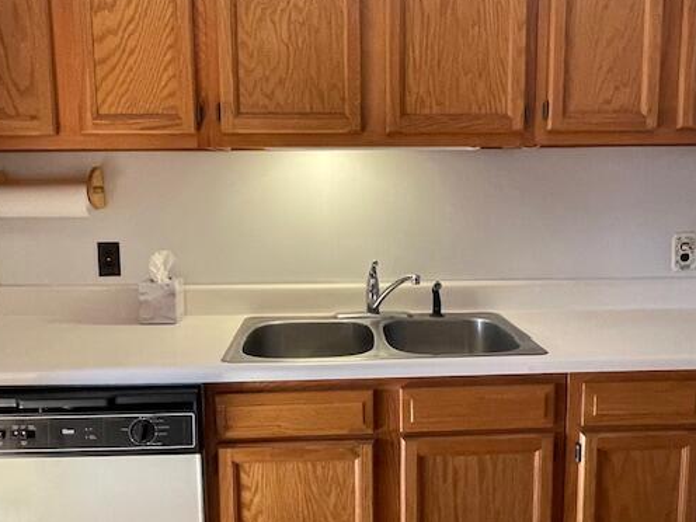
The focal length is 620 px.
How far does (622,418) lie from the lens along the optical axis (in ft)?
4.93

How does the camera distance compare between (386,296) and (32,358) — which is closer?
(32,358)

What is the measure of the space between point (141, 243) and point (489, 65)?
1196 millimetres

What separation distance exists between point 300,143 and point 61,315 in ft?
3.20

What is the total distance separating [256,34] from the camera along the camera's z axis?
1.66 m

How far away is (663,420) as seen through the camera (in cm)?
150

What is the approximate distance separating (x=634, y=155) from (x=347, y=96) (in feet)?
3.33

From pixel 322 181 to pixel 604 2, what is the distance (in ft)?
3.12

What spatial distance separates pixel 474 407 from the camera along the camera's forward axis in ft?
4.87

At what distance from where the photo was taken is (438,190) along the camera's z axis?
6.64 feet

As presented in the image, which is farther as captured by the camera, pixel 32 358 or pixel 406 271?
pixel 406 271

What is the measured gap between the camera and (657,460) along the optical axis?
1.51 m

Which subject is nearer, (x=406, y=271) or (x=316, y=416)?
(x=316, y=416)

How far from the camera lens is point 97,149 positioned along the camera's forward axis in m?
1.70

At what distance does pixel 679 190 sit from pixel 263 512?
5.43 ft

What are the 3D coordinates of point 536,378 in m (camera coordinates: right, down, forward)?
(0.46, 0.29, 1.50)

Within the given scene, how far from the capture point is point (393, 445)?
1.50 meters

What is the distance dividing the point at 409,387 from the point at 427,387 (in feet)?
0.14

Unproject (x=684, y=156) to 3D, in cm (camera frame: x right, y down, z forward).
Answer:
(111, -34, 203)

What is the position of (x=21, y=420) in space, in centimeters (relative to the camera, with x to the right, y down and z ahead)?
(-74, 36, 141)

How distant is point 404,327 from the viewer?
194cm
